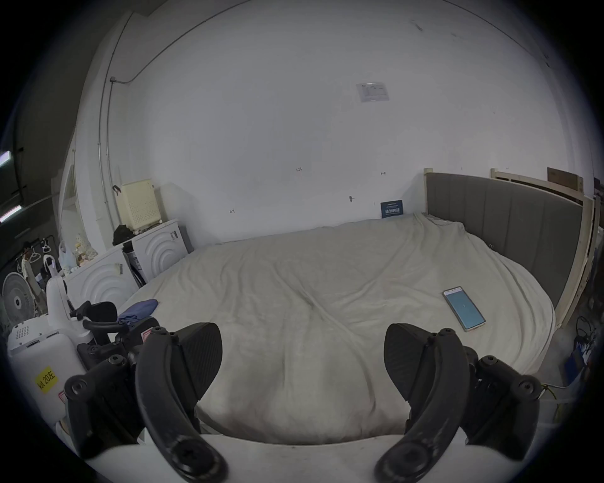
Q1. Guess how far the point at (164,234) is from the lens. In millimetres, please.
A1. In camera coordinates, the point at (164,234) has a depth of 1288 millimetres.

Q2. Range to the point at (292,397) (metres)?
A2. Along the camera's viewing axis, the point at (292,397) is 0.274 metres out.

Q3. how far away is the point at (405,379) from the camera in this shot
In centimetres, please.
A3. Relative to the camera, the point at (405,379) sits at a depth of 6.5 centimetres.

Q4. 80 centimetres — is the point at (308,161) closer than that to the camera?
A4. No.

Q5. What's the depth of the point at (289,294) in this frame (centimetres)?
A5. The depth of the point at (289,294) is 61.2 centimetres.

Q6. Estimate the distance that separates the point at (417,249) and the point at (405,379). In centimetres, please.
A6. The segment joining the point at (417,249) and the point at (405,379) has a length of 74.5 centimetres.

